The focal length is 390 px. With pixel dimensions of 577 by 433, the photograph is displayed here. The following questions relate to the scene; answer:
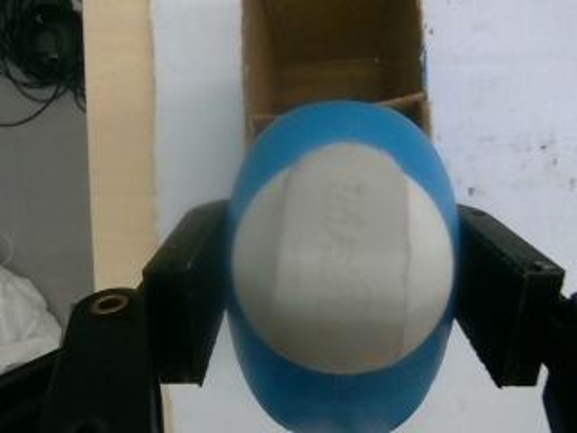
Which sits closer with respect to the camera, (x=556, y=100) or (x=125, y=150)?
(x=556, y=100)

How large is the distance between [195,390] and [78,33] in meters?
1.084

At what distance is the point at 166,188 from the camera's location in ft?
1.310

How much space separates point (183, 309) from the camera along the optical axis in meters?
0.076

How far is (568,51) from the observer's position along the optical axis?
0.352m

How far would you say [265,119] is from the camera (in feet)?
0.709

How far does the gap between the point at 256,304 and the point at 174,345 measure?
19 mm

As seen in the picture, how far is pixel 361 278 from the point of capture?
7.0 centimetres

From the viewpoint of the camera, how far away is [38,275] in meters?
1.115

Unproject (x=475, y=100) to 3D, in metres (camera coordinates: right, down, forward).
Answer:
(0.174, -0.109, 0.361)

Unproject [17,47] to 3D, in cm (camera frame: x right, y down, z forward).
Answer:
(-76.3, -47.4, 110.7)

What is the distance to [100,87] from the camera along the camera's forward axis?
422 millimetres

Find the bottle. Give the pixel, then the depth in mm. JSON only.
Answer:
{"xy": [343, 271], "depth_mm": 70}

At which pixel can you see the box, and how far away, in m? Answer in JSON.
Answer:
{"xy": [329, 55], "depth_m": 0.358}

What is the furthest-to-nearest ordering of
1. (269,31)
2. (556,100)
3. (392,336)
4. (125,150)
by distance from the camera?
1. (125,150)
2. (556,100)
3. (269,31)
4. (392,336)

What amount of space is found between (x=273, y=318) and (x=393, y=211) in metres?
0.030

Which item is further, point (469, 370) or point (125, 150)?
point (125, 150)

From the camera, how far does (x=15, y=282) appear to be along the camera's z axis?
1101 millimetres
